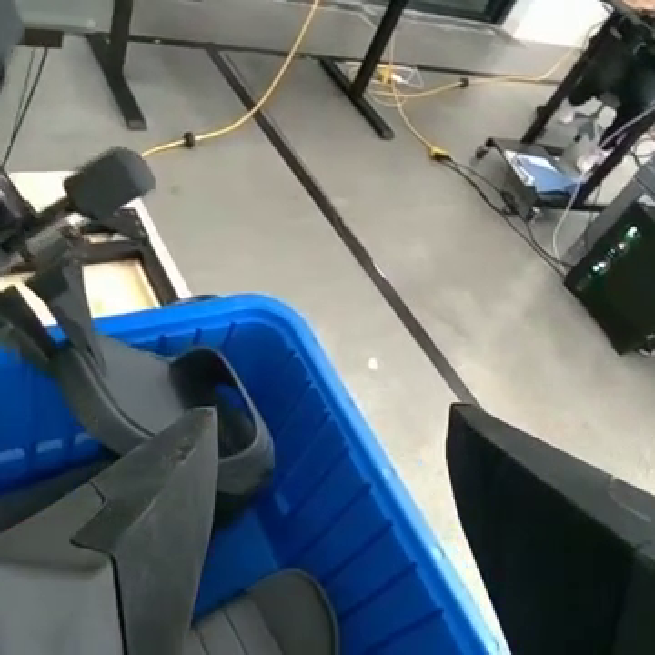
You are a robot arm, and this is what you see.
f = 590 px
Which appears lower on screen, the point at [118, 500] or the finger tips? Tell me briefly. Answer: The point at [118, 500] is lower in the photo.
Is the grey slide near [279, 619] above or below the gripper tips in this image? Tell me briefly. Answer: In the image, the grey slide near [279, 619] is below the gripper tips.
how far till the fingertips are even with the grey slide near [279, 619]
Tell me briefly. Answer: The axial distance from the jaws to the grey slide near [279, 619] is 23.7 cm.
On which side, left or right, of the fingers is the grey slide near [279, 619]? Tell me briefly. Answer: Measured against the claw, the grey slide near [279, 619] lies left.
